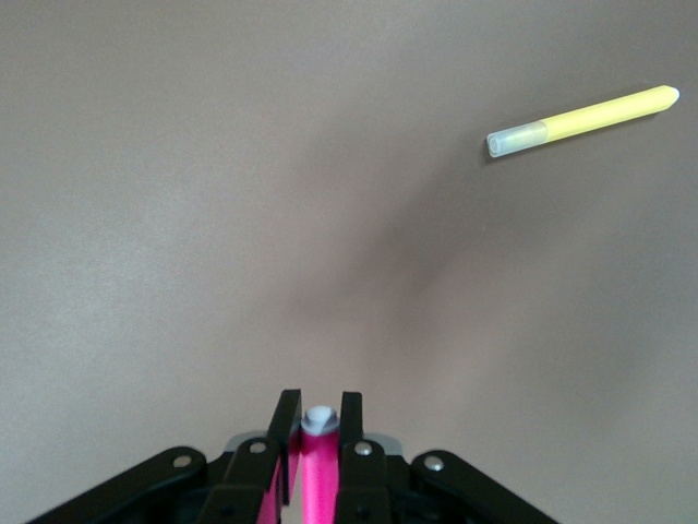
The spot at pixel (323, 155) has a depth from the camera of 26.5 centimetres.
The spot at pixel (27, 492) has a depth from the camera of 27.3 centimetres.
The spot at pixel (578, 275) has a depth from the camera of 30.5 centimetres.
